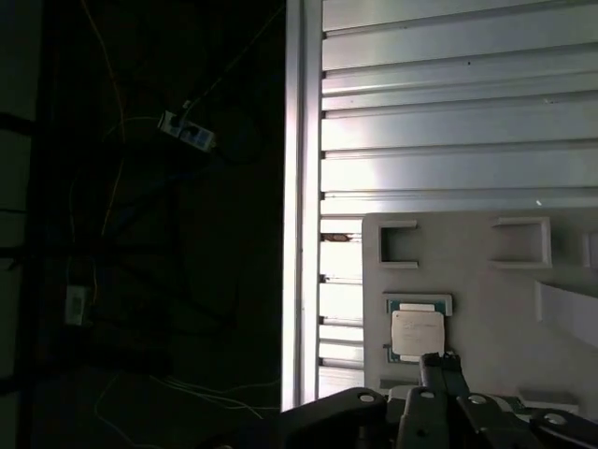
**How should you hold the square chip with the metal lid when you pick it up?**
Gently, by its edges

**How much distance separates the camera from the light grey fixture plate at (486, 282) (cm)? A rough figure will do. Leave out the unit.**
31

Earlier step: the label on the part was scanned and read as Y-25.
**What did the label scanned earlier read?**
Y-25

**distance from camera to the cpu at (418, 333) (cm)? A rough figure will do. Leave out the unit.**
31

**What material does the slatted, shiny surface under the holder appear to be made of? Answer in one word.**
Metal

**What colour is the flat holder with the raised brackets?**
Light grey

